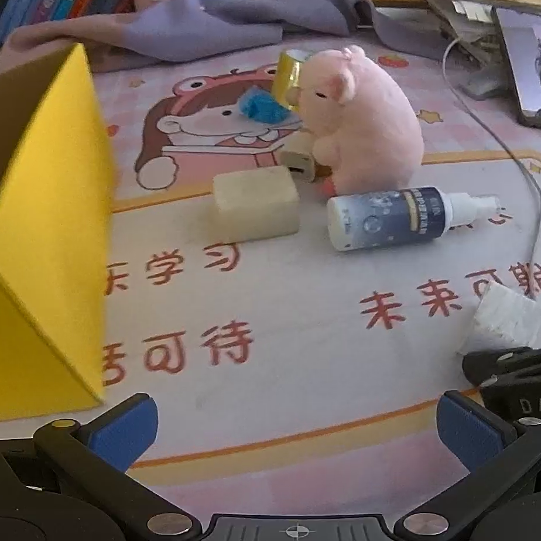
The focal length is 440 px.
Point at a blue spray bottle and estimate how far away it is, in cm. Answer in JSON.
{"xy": [391, 216], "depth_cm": 25.1}
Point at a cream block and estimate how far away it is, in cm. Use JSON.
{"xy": [256, 202], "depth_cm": 26.3}
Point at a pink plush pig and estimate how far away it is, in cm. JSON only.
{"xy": [356, 115], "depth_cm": 24.8}
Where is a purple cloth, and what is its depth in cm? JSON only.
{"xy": [211, 26], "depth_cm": 44.3}
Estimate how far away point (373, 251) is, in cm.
27.2
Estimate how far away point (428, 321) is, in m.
0.240
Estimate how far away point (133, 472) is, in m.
0.187
